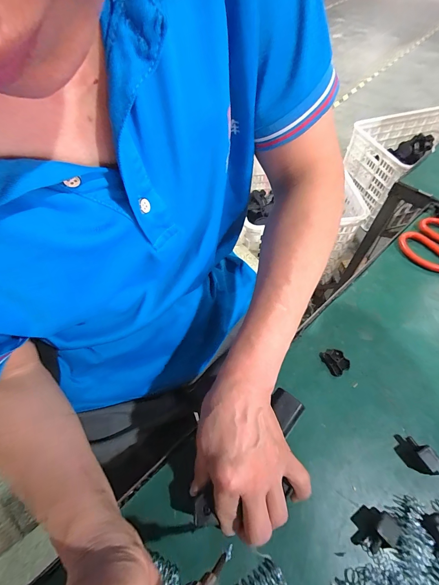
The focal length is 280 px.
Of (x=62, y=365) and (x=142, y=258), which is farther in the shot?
(x=62, y=365)

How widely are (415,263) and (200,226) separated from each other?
37.4cm

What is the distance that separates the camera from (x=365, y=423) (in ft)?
1.035

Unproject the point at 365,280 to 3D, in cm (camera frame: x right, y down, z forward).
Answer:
(22.2, -1.8, 42.9)

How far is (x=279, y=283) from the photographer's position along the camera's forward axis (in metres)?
0.256

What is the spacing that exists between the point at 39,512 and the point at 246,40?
349mm

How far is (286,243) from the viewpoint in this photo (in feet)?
0.859

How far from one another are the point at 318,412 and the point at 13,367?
0.323 metres

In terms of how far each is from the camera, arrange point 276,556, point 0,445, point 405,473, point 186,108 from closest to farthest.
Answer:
point 186,108, point 0,445, point 276,556, point 405,473

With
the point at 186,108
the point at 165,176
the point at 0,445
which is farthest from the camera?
the point at 0,445

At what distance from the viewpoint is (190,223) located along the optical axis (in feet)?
0.769

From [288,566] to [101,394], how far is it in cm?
26.5

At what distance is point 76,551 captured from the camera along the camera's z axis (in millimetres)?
168

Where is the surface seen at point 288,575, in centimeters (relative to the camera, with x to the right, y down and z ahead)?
(6.2, 25.1, 24.5)

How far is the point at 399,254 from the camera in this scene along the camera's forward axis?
1.468 ft

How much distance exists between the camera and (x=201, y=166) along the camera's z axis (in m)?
0.208

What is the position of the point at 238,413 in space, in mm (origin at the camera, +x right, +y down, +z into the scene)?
(16, 105, 242)

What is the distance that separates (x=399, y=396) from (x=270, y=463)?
19.8 cm

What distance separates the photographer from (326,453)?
29.9 cm

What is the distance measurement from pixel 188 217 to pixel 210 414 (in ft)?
0.563

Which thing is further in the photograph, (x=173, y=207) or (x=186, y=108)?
(x=173, y=207)

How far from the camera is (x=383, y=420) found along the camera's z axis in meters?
0.318
